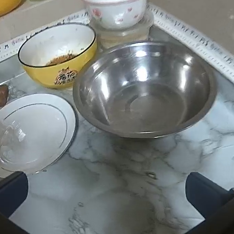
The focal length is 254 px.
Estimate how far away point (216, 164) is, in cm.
27.7
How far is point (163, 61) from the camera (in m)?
0.367
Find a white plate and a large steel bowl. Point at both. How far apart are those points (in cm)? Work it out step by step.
White plate: pixel (28, 135), depth ~ 36.0 cm
Large steel bowl: pixel (144, 88), depth ~ 38.5 cm
Gap in the image plane ~ 18.7 cm
Depth gap = 38.5 - 36.0 = 2.5 cm
Total distance = sqrt(gap in the image plane**2 + depth gap**2) = sqrt(18.7**2 + 2.5**2) = 18.9 cm
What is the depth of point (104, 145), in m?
0.326
